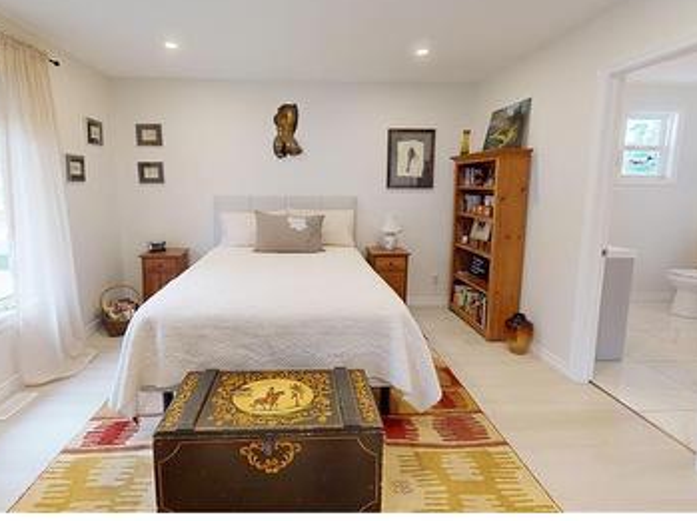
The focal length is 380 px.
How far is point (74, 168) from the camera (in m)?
3.01
